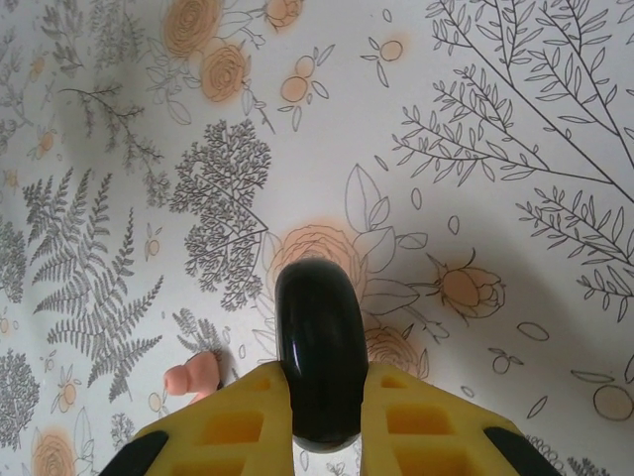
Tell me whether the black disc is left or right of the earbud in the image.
right
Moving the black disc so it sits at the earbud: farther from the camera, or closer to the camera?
farther
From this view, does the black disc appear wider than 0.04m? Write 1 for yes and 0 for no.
0
